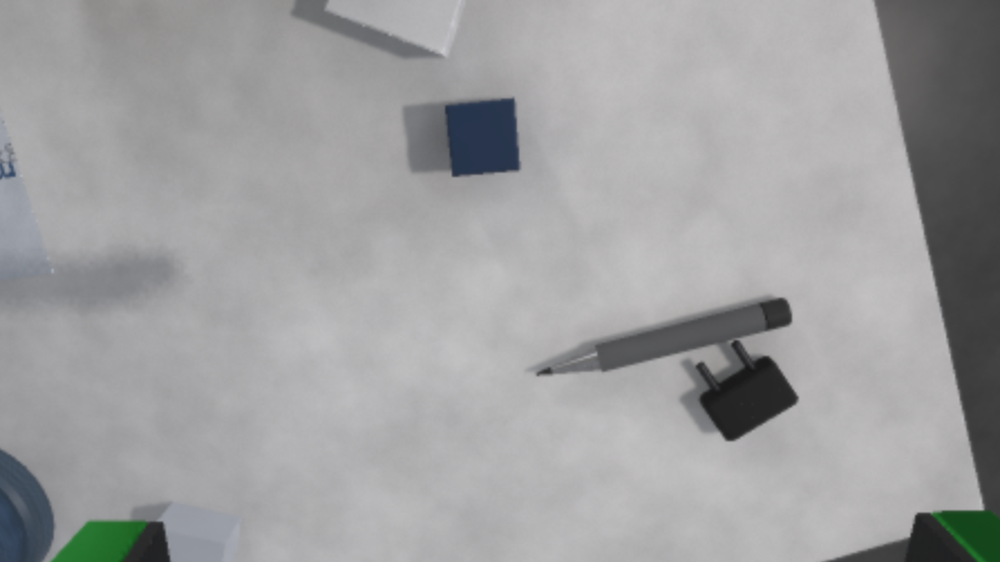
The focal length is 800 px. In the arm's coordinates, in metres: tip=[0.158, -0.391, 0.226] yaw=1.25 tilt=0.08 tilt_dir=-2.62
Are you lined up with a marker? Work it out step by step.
Marker: pixel (678, 339)
Spot straight below the gripper: (520, 229)
Gap right in the picture ≈ 0.073 m
Gap up in the picture ≈ -0.049 m
Picture right, in the arm's axes = (cos(yaw), sin(yaw)) = (cos(1.25), sin(1.25)) = (0.315, 0.949)
Picture up, in the arm's axes = (-sin(yaw), cos(yaw)) = (-0.949, 0.315)
Move = gap right * picture right + gap up * picture up = 0.073 * (0.315, 0.949) + (-0.049) * (-0.949, 0.315) = (0.069, 0.054) m
Goal = tip + move = (0.158, -0.391) + (0.069, 0.054) = (0.227, -0.337) m
Distance to move = sqrt(0.069^2 + 0.054^2) = 0.088 m
Lined up (within 0.02 m)? 0.088 >= 0.02, so no
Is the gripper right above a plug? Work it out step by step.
Plug: pixel (746, 395)
Spot straight below the gripper: (520, 229)
Gap right in the picture ≈ 0.106 m
Gap up in the picture ≈ -0.075 m
Picture right, in the arm's axes = (cos(yaw), sin(yaw)) = (cos(1.25), sin(1.25)) = (0.315, 0.949)
Picture up, in the arm's axes = (-sin(yaw), cos(yaw)) = (-0.949, 0.315)
Move = gap right * picture right + gap up * picture up = 0.106 * (0.315, 0.949) + (-0.075) * (-0.949, 0.315) = (0.105, 0.077) m
Goal = tip + move = (0.158, -0.391) + (0.105, 0.077) = (0.263, -0.314) m
Distance to move = sqrt(0.105^2 + 0.077^2) = 0.130 m
Lined up (within 0.02 m)? 0.130 >= 0.02, so no
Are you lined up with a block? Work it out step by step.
Block: pixel (482, 137)
Spot straight below the gripper: (520, 229)
Gap right in the picture ≈ -0.017 m
Gap up in the picture ≈ 0.043 m
Picture right, in the arm's axes = (cos(yaw), sin(yaw)) = (cos(1.25), sin(1.25)) = (0.315, 0.949)
Picture up, in the arm's axes = (-sin(yaw), cos(yaw)) = (-0.949, 0.315)
Move = gap right * picture right + gap up * picture up = -0.017 * (0.315, 0.949) + 0.043 * (-0.949, 0.315) = (-0.046, -0.003) m
Goal = tip + move = (0.158, -0.391) + (-0.046, -0.003) = (0.112, -0.394) m
Distance to move = sqrt((-0.046)^2 + (-0.003)^2) = 0.046 m
Lined up (within 0.02 m)? 0.046 >= 0.02, so no
